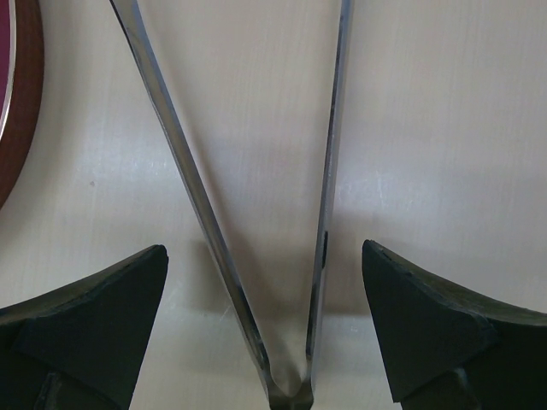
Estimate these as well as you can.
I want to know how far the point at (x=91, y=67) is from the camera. Around 6.6 inches.
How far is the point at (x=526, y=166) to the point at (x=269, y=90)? Around 4.9 inches.
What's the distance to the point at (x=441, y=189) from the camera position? Around 6.2 inches.
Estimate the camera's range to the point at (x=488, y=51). Around 6.1 inches.
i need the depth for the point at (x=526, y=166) Around 6.1 inches.
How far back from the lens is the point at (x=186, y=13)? Around 6.4 inches.
